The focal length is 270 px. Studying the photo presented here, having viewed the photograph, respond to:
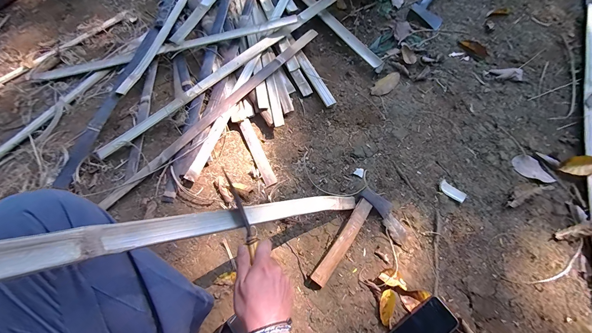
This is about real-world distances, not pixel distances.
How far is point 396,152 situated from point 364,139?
0.320 ft

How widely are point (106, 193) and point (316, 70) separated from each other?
697mm

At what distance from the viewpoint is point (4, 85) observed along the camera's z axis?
35.73 inches

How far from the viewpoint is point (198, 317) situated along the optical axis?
472 millimetres

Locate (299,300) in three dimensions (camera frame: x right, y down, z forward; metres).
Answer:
(0.008, 0.307, 0.616)

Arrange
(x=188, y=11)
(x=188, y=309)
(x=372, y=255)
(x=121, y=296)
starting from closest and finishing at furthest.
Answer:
(x=121, y=296) → (x=188, y=309) → (x=372, y=255) → (x=188, y=11)

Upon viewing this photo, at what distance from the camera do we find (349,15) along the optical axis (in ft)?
3.265

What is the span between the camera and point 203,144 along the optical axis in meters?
0.751

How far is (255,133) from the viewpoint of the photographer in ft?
2.633

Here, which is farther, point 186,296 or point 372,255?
point 372,255

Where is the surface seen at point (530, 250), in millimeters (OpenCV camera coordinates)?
(580, 209, 667)

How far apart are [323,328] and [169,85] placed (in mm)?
837

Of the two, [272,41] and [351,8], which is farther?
[351,8]

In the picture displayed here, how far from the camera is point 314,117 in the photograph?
0.823m

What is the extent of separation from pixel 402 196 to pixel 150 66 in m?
0.865

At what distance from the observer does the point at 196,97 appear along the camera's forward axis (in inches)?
31.71

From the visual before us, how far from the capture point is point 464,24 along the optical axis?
98.4 centimetres

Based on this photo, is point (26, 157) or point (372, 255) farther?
point (26, 157)

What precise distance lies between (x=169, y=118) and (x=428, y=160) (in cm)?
75.9

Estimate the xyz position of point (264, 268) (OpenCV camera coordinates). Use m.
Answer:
(-0.047, 0.150, 0.396)

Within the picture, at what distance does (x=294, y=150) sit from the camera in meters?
0.782

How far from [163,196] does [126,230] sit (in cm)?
42.7

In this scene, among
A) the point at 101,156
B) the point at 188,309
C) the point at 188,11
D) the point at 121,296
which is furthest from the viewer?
the point at 188,11
